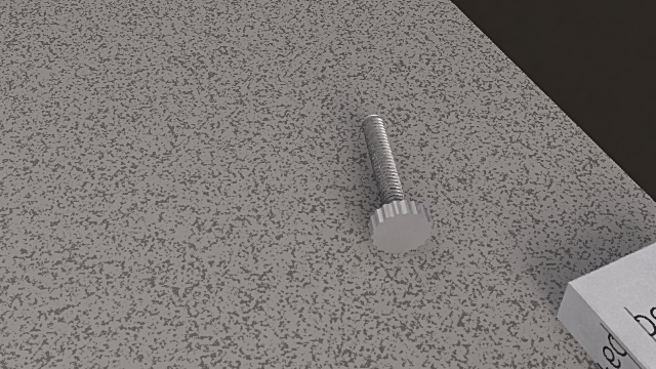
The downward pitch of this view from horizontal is 46°.
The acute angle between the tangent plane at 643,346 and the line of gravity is 90°.
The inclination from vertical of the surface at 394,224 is 0°.
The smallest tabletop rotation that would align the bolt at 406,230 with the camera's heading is 10°.
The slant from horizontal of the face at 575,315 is 90°.
